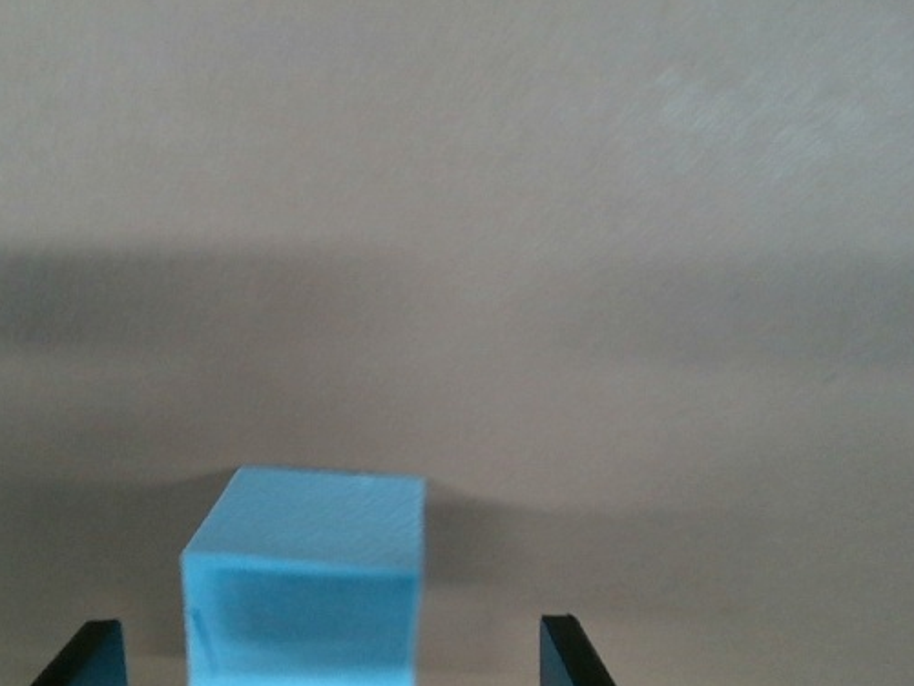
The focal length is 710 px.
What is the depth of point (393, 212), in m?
0.20
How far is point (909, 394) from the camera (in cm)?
20.8
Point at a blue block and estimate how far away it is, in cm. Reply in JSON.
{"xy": [305, 562], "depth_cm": 16.8}
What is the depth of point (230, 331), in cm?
21.3
